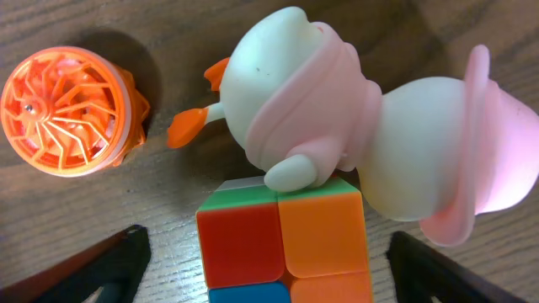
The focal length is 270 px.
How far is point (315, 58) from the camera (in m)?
0.080
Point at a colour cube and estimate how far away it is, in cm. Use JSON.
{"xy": [283, 240], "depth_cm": 8.0}
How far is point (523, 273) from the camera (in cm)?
13.0
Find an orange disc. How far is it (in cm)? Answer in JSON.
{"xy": [76, 108], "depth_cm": 10.4}
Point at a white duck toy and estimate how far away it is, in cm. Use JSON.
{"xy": [436, 139], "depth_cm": 8.0}
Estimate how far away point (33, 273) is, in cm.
13.6
